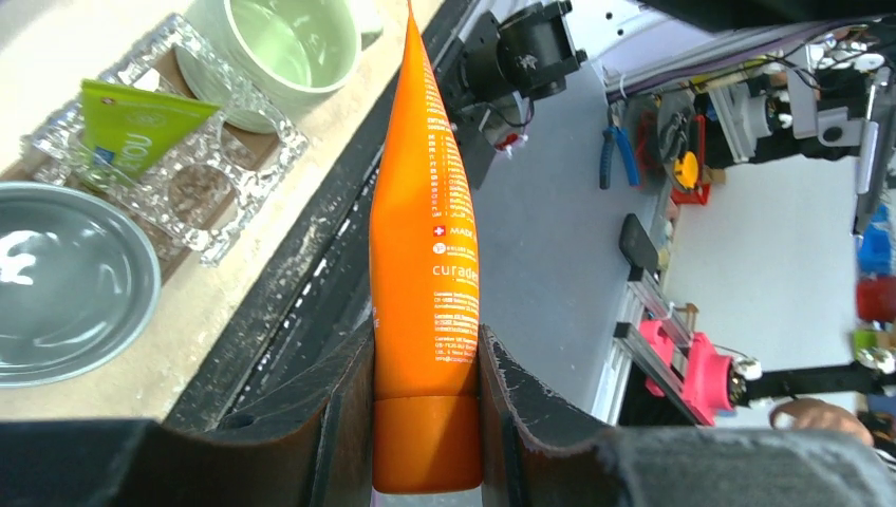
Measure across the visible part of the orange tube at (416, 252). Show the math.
True span ≈ 3.1 cm
Endpoints: (370, 253), (476, 251)
Span in pixels = √((476 - 370)² + (253 - 251)²) = 106 px
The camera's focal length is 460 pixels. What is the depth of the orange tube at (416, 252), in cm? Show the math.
Depth = focal length · true span / span in pixels = 460 · 3.1 / 106 = 13.5 cm
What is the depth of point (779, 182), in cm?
267.9
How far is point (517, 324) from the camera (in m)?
0.594
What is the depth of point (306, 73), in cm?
36.8
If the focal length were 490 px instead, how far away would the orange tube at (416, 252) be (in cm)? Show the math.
Depth = focal length · true span / span in pixels = 490 · 3.1 / 106 = 14.3 cm
